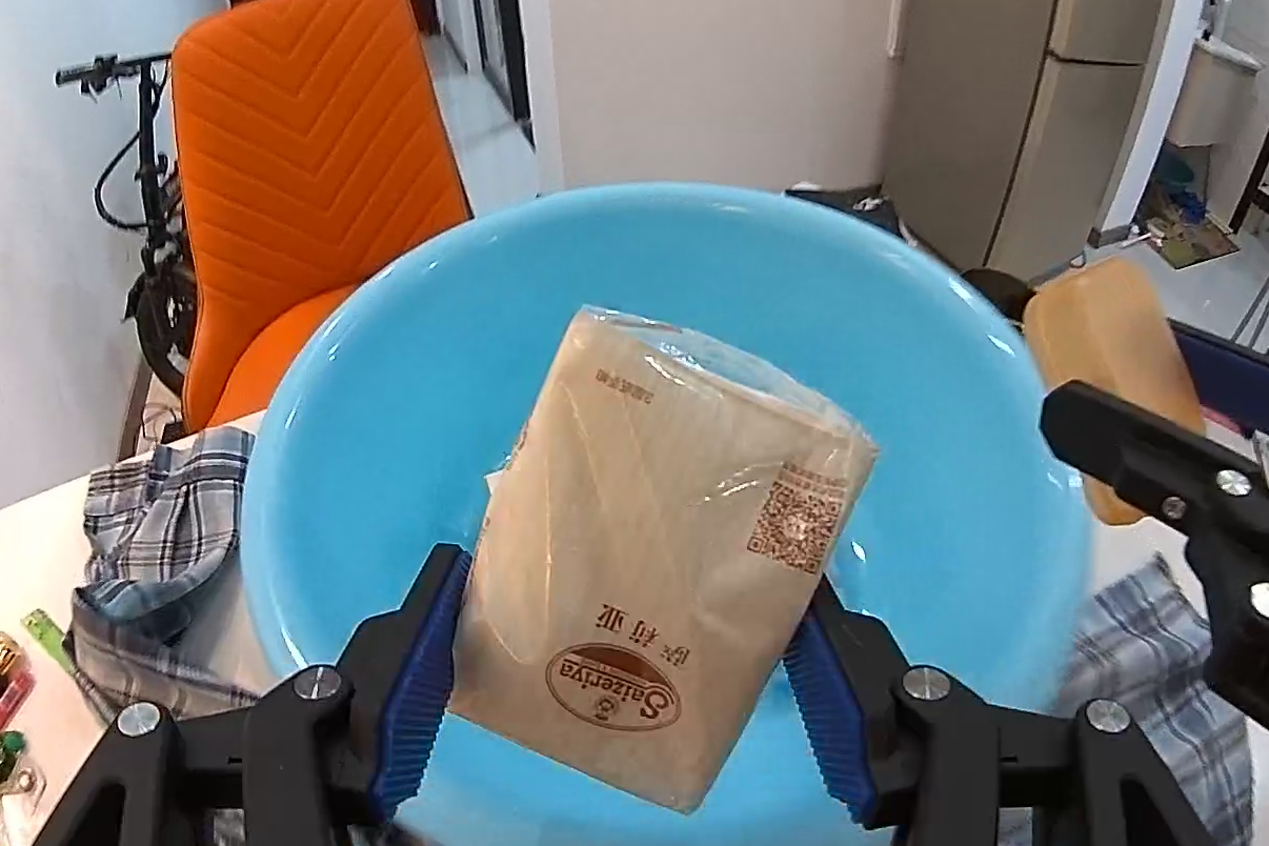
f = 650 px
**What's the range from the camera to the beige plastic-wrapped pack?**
9.9 cm

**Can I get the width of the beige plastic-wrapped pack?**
5.6 cm

